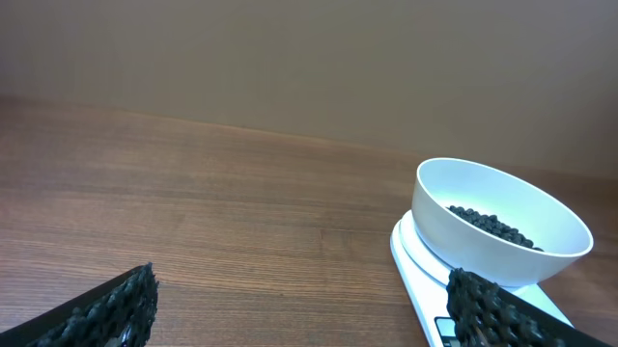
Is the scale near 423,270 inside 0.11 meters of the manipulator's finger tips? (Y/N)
N.
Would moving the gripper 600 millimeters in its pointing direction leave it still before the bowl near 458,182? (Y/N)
N.
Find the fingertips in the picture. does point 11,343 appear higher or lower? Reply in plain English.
In the picture, point 11,343 appears lower than the fingertips.
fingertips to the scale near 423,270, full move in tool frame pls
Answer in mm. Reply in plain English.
Measured from the fingertips in the gripper frame, the scale near 423,270 lies 115 millimeters to the right, 155 millimeters down and 171 millimeters forward.
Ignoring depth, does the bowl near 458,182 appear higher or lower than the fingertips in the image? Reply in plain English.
In the image, the bowl near 458,182 appears higher than the fingertips.
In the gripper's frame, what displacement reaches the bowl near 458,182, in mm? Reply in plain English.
The fingertips will meet the bowl near 458,182 after a gripper-frame move of 186 millimeters to the right, 110 millimeters down and 278 millimeters forward.
